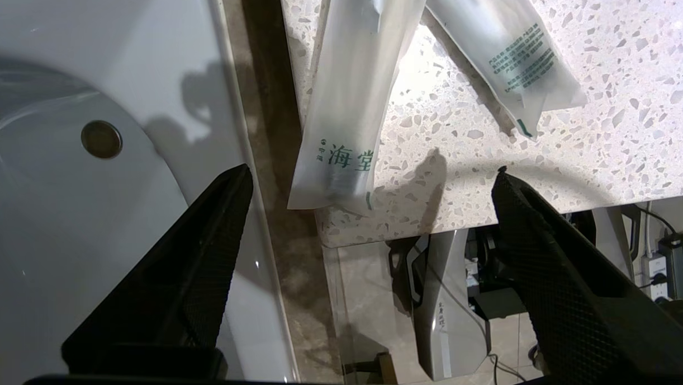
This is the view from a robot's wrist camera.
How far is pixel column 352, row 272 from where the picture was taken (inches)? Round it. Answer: 49
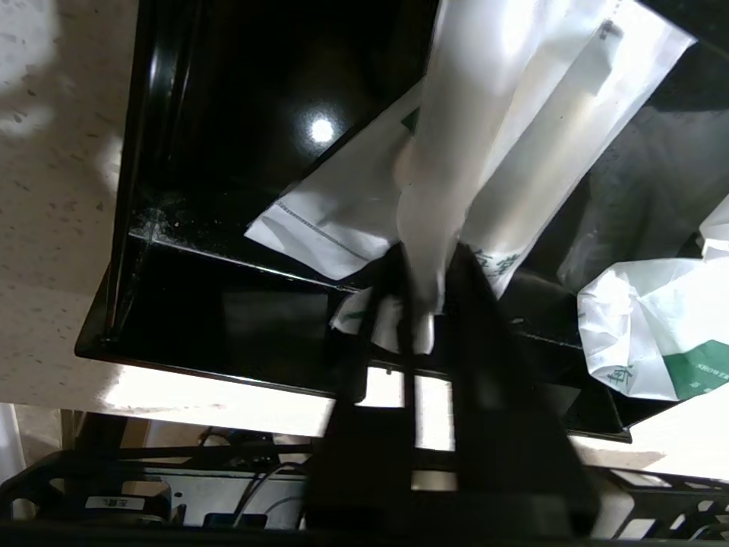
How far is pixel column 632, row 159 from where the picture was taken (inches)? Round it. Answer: 6
